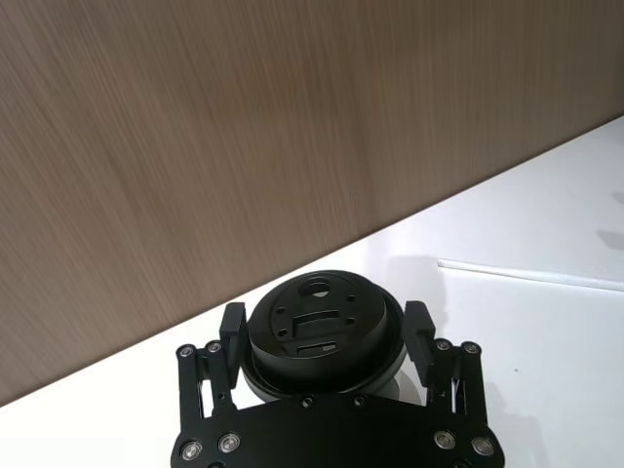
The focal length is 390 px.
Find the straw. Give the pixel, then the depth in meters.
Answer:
(531, 278), 0.327 meters

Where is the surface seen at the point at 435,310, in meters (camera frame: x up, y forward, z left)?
(-0.064, 0.328, -0.106)

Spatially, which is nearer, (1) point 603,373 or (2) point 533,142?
(1) point 603,373

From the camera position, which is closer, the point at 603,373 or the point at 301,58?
the point at 603,373

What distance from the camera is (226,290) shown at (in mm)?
401

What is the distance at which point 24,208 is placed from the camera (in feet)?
0.969

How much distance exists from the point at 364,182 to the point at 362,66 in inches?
4.70

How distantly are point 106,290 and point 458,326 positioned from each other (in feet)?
1.007

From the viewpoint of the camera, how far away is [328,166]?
398 millimetres

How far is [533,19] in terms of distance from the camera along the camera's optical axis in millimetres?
445

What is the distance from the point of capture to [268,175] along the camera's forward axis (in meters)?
0.373

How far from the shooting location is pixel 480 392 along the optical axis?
0.439ft

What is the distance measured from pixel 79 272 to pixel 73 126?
4.92 inches

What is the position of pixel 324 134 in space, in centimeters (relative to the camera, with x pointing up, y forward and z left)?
(10.1, 38.2, -1.3)

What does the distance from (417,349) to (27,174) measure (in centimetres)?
30.4

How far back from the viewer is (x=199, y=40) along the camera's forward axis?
303 millimetres

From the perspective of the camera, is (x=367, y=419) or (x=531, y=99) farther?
(x=531, y=99)

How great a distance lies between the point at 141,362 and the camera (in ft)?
1.178
